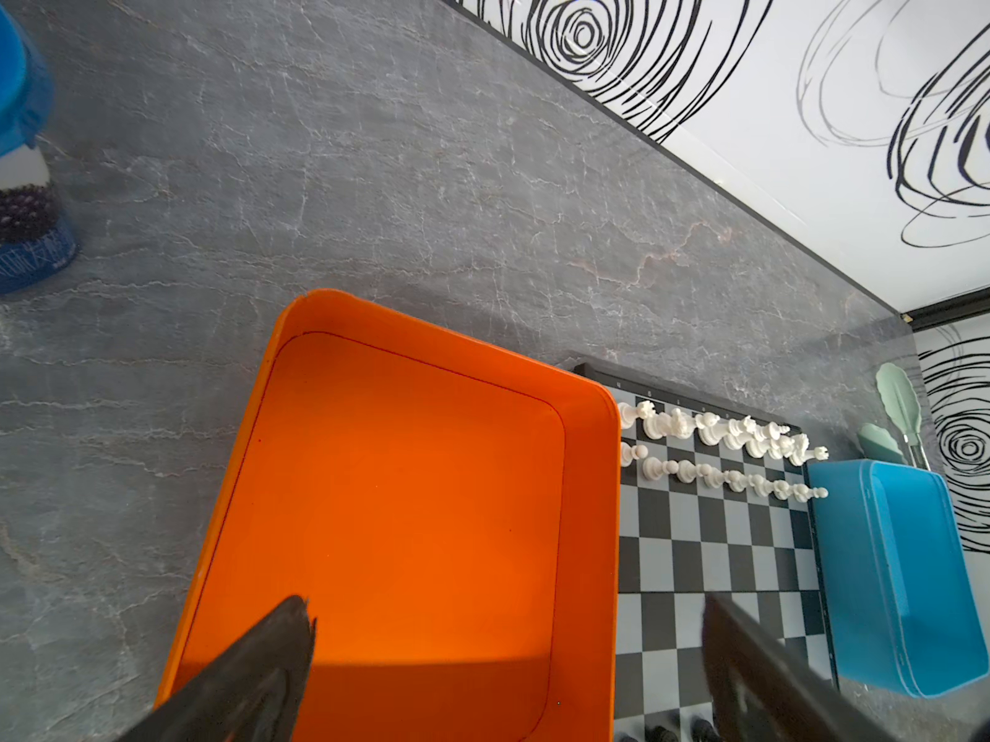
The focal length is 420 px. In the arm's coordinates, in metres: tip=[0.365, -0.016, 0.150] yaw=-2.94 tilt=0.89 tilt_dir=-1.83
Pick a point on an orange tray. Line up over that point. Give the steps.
Orange tray: at (432, 489)
Spot straight below the gripper: (371, 563)
Offset right in the image ≈ 0.031 m
Offset up in the image ≈ 0.036 m
Image right, in the arm's axes = (cos(yaw), sin(yaw)) = (cos(-2.94), sin(-2.94)) = (-0.980, -0.200)
Image up, in the arm's axes = (-sin(yaw), cos(yaw)) = (0.200, -0.980)
Move = offset right × image right + offset up × image up = 0.031 × (-0.980, -0.200) + 0.036 × (0.200, -0.980) = (-0.023, -0.041) m
Goal = tip + move = (0.365, -0.016) + (-0.023, -0.041) = (0.342, -0.057) m
Distance to move = √((-0.023)² + (-0.041)²) = 0.047 m
Already lined up (within 0.02 m)? 0.047 ≥ 0.02, so no
